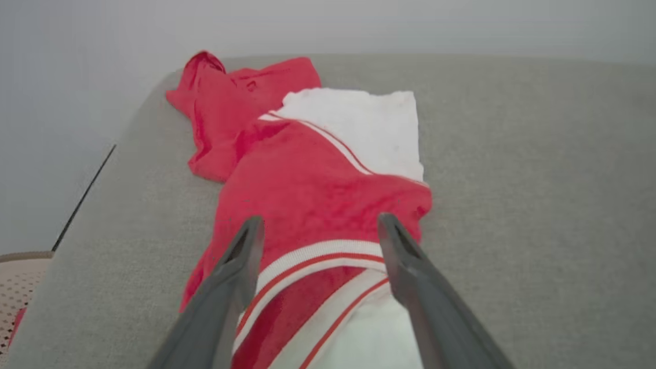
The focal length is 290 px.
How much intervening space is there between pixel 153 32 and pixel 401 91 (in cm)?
45.3

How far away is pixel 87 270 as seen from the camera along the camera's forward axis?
0.708 ft

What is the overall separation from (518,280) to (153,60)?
64.4cm

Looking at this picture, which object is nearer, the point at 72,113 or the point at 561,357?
the point at 561,357

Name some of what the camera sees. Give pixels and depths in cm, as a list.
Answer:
- garment [312,211]: 18.1 cm

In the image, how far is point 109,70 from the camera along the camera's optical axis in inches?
21.55

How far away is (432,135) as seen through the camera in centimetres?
27.2

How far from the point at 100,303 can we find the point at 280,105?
22.5cm

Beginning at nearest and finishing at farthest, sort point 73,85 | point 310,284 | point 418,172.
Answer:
point 310,284
point 418,172
point 73,85

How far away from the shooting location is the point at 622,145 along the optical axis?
26.2 cm

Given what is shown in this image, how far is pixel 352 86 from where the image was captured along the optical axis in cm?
32.7

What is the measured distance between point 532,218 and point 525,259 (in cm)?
3.6

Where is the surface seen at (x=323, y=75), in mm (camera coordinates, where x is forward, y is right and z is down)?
(343, -6, -131)

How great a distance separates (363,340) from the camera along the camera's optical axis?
6.84 inches

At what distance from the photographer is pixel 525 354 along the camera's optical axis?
17.4cm

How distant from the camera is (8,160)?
0.53 metres

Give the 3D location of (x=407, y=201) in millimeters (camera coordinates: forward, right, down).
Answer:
(198, 54, 12)

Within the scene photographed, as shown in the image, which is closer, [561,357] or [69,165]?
[561,357]
